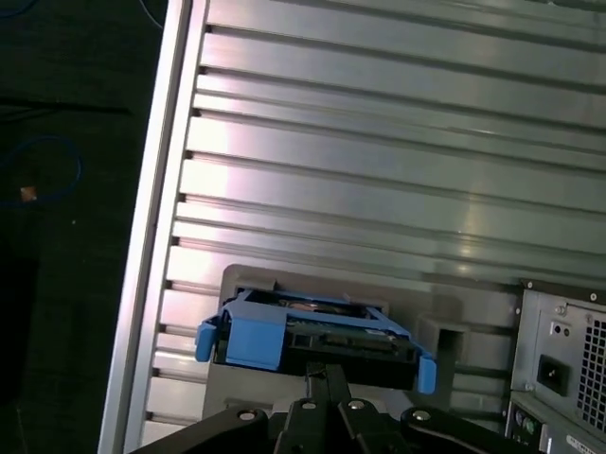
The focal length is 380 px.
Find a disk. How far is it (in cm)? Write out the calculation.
Position in the image: (312, 335)
Edge pixels: (204, 320), (431, 353)
Apparent size = sqrt((431 - 204)^2 + (353 - 320)^2) = 229 px
Actual size ≈ 11.4 cm
Depth = focal length * actual size / apparent size = 380 * 11.4 / 229 = 18.9 cm
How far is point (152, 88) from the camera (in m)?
1.138
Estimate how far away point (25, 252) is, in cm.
112.1
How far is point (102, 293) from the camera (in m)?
1.114
